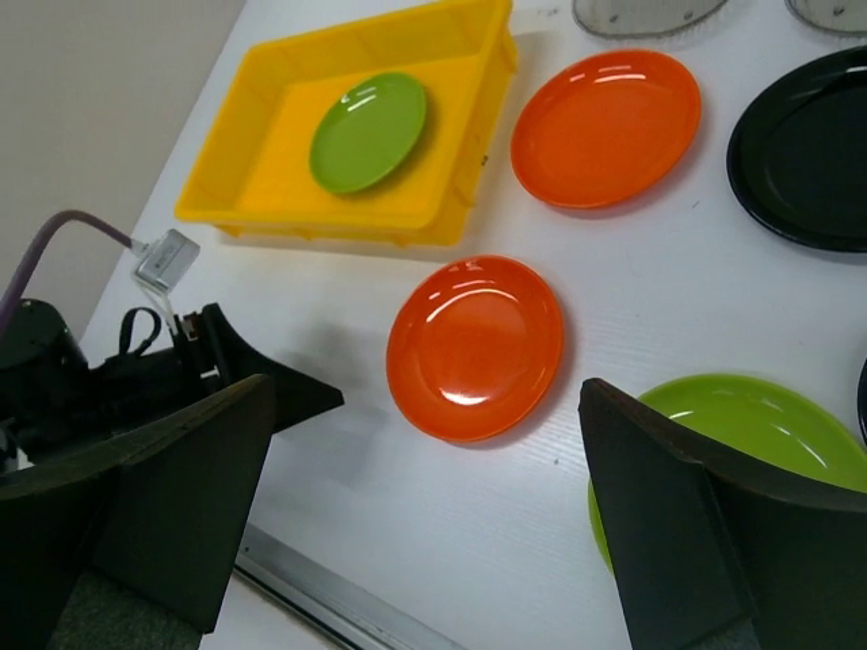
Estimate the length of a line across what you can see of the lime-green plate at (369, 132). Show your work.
Actual size ≈ 14.8 cm
Opposite edges: (318, 183), (419, 82)
Apparent size = sqrt((419 - 318)^2 + (183 - 82)^2) = 143 px
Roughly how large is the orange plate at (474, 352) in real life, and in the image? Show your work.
Actual size ≈ 15.0 cm
Opposite edges: (414, 424), (535, 273)
Apparent size = sqrt((535 - 414)^2 + (424 - 273)^2) = 193 px
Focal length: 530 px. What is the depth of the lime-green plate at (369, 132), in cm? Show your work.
Distance = focal length * actual size / apparent size = 530 * 14.8 / 143 = 54.9 cm
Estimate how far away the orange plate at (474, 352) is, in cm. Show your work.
Distance = focal length * actual size / apparent size = 530 * 15.0 / 193 = 41.2 cm
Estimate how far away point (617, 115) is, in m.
0.433
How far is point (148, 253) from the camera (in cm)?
37.3
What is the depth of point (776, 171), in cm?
35.5
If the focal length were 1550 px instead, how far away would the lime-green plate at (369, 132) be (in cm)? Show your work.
Distance = focal length * actual size / apparent size = 1550 * 14.8 / 143 = 160.4 cm
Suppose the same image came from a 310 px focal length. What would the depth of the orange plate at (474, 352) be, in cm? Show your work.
Distance = focal length * actual size / apparent size = 310 * 15.0 / 193 = 24.1 cm
